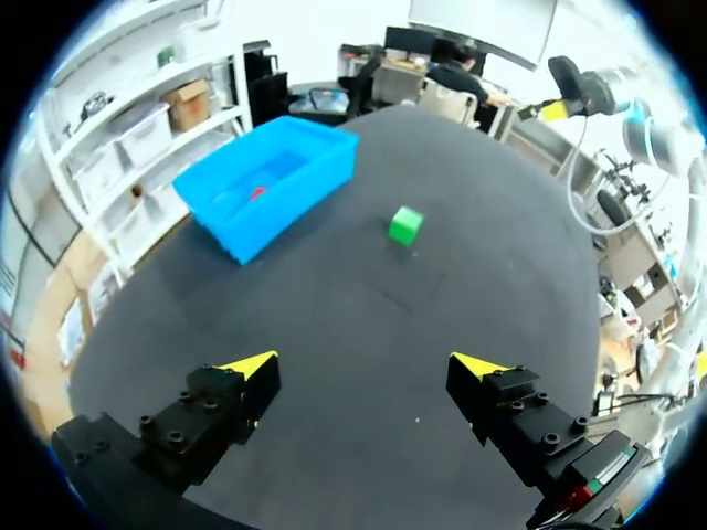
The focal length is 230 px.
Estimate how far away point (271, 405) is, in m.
0.170
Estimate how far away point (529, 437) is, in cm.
3.5
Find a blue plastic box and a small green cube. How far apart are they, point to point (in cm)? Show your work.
Blue plastic box: pixel (293, 160), depth ≈ 36.5 cm
Small green cube: pixel (405, 223), depth ≈ 26.8 cm
Difference in the image plane ≈ 22.2 cm
Depth difference = 36.5 - 26.8 = 9.7 cm
Total distance = √(difference in the image plane² + depth difference²) = √(22.2² + 9.7²) = 24.2 cm
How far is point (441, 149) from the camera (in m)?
0.456
